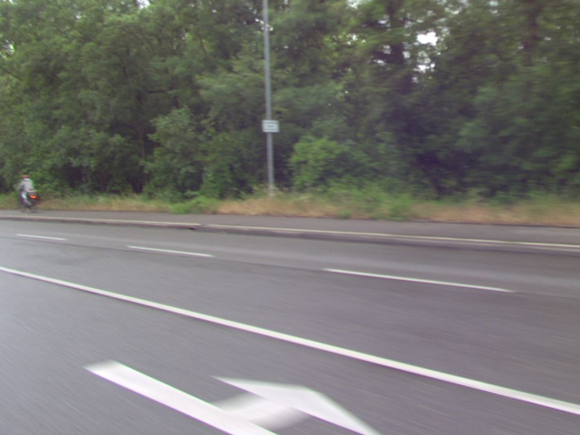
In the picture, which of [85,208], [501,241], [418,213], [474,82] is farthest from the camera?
[85,208]

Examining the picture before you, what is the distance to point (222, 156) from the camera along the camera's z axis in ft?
82.9

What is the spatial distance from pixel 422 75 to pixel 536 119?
16.4ft

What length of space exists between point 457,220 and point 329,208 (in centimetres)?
461

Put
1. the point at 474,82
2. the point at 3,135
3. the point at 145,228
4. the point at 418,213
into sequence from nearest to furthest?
the point at 418,213 → the point at 474,82 → the point at 145,228 → the point at 3,135

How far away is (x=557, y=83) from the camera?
14.8 meters

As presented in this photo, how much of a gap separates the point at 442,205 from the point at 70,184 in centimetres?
2521

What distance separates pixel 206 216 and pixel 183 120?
608 cm

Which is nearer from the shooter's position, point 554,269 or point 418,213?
point 554,269

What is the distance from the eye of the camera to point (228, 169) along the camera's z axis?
24413 mm

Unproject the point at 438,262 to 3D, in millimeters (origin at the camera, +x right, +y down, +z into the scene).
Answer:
(2516, 743, 9581)

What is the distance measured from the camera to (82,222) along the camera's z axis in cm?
2358

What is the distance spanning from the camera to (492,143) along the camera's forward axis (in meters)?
16.6

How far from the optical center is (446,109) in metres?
18.8

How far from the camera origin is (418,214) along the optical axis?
15340mm

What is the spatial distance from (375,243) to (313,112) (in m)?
12.3

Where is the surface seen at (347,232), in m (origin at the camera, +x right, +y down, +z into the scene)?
(1.44, 0.36, 14.18)

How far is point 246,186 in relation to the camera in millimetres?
25126

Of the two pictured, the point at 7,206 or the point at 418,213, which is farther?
the point at 7,206

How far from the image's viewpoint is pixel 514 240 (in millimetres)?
11157

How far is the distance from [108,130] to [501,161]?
66.9ft

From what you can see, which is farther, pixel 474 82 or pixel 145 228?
pixel 145 228

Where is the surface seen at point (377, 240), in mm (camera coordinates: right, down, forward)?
(1945, 482, 12617)
